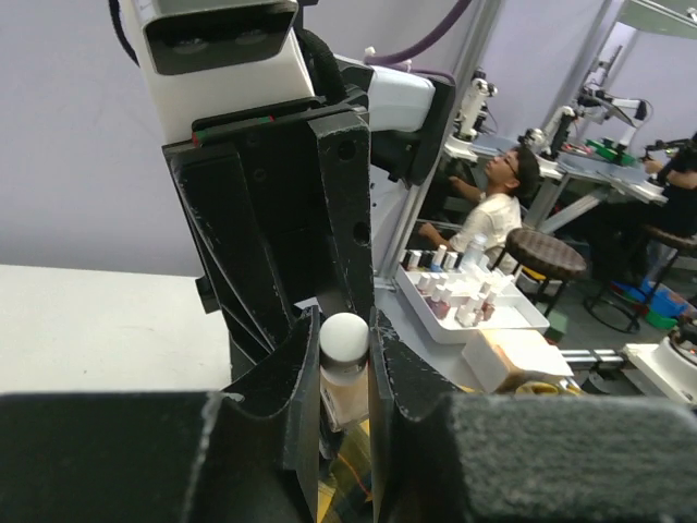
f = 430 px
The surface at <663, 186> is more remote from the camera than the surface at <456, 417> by 224.6 cm.
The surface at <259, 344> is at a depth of 18.0 cm.
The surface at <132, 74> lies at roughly 59.5 cm from the camera.
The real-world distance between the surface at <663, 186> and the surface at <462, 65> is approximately 227.5 cm.
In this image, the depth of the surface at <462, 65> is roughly 61.1 cm.
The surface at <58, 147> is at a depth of 62.2 cm.
